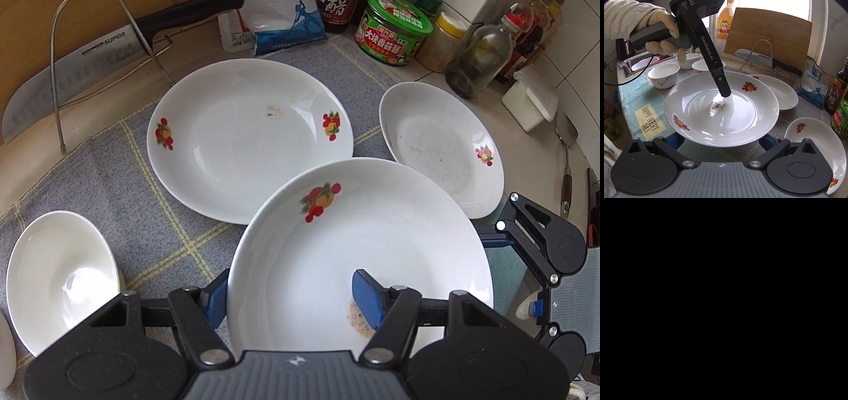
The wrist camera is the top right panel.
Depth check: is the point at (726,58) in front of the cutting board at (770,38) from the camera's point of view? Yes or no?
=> No.
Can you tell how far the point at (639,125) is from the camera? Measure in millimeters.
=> That's 214 millimeters.
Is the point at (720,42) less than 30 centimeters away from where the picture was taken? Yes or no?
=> No.
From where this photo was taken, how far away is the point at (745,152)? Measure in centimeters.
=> 18.6 centimeters.
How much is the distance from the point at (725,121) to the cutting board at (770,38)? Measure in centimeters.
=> I get 41.1 centimeters.
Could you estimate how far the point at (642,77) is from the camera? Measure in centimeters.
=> 41.4 centimeters or so.
